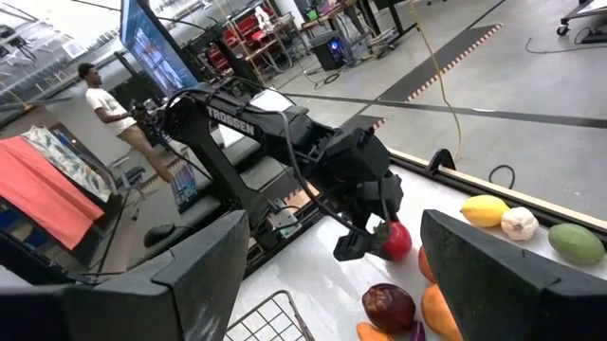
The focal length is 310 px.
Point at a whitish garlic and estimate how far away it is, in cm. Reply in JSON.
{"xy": [519, 222], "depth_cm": 45.9}
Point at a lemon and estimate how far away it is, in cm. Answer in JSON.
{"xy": [486, 207], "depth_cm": 50.4}
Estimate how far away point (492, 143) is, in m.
2.133
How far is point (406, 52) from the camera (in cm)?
472.4
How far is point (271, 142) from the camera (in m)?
0.483
